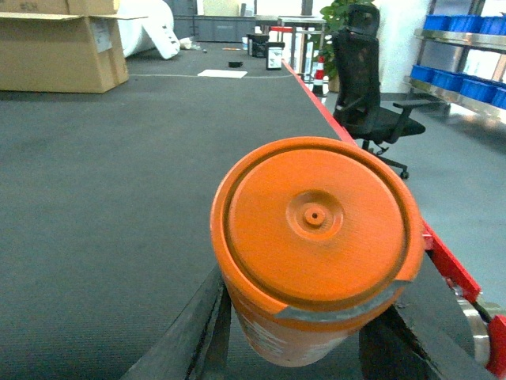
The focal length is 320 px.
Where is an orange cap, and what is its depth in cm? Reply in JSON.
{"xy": [317, 227], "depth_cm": 6.6}
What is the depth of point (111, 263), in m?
0.412
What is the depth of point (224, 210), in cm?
6.9
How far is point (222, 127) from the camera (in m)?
0.881
